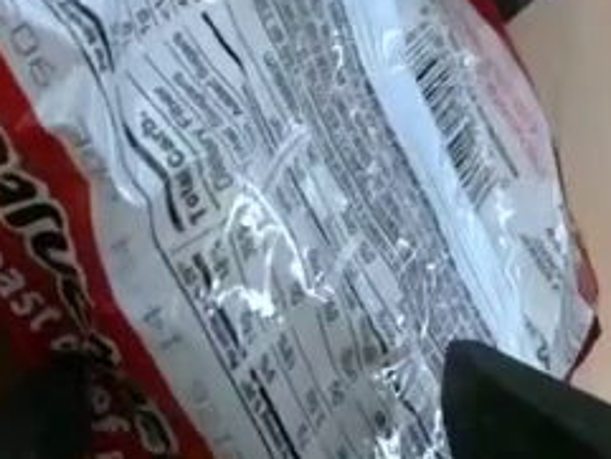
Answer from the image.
[INFO] the spot at (275, 11) z-depth (cm): 10.1
[INFO] the spot at (409, 79) distance to camera (cm): 11.9
[INFO] the spot at (41, 366) depth value (cm): 9.6
[INFO] point-to-point distance the spot at (41, 366)–the spot at (404, 87) (cm): 6.1
[INFO] the spot at (333, 130) depth (from camera) (cm): 10.5
[INFO] camera range to the spot at (404, 87) (cm): 11.7
[INFO] the spot at (247, 216) distance from viewpoint (cm): 9.0
